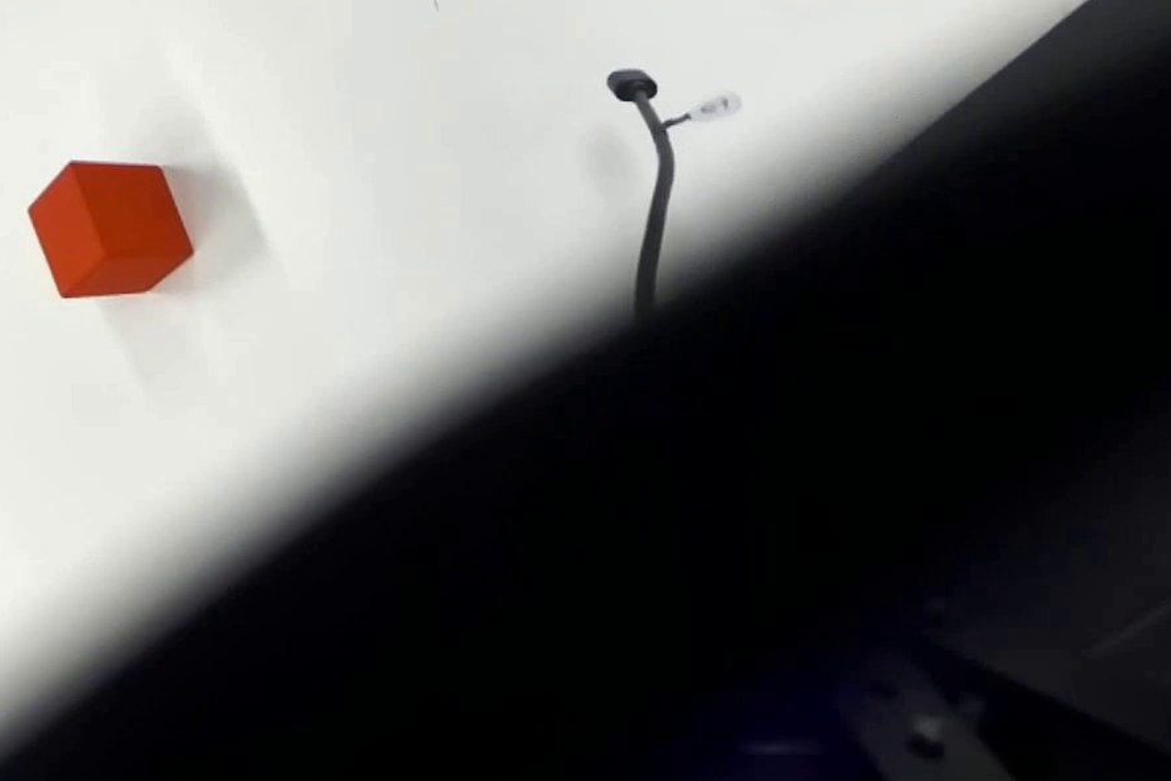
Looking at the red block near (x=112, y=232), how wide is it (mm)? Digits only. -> 74
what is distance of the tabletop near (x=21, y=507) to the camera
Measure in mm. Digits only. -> 684
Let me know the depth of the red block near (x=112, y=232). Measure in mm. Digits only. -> 467
